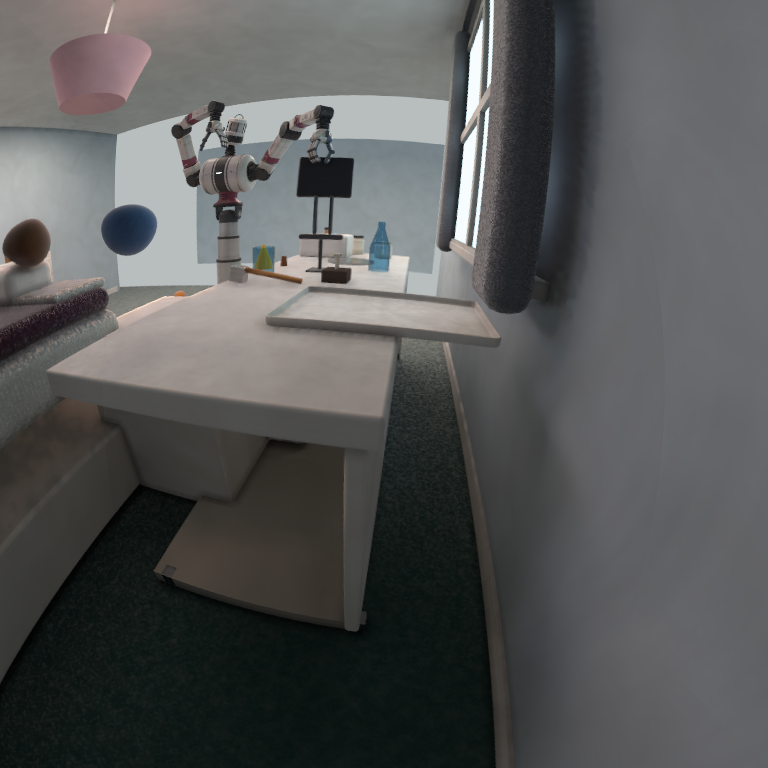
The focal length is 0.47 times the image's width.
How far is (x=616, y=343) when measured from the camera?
521 mm

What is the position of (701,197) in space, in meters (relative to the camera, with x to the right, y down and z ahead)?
(0.406, -0.239, 0.283)

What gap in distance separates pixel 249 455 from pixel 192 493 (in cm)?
28.8

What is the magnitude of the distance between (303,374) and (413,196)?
6.88 metres

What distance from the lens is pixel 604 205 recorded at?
543mm

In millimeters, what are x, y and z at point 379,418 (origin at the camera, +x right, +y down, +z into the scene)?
(-6, 47, 483)

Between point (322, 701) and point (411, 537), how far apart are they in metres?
0.67

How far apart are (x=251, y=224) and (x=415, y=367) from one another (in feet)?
20.19

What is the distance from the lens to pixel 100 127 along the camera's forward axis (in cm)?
304.2

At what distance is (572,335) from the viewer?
69.9 centimetres

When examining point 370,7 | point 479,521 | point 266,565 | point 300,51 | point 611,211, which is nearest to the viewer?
point 611,211

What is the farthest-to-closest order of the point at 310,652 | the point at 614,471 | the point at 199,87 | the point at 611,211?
1. the point at 199,87
2. the point at 310,652
3. the point at 611,211
4. the point at 614,471

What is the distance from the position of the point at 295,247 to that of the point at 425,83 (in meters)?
4.70

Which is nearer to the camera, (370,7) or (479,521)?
(479,521)

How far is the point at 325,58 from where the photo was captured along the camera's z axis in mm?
2362

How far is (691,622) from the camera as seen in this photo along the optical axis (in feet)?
0.76

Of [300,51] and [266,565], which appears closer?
[266,565]

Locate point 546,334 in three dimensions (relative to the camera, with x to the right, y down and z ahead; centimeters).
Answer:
(41.8, -12.7, 85.1)

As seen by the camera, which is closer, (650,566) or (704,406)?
(704,406)

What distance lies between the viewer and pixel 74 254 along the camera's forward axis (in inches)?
141.29

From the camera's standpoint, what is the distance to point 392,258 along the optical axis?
222.5cm

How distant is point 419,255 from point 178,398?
6.97m

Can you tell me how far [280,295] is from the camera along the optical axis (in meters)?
1.09
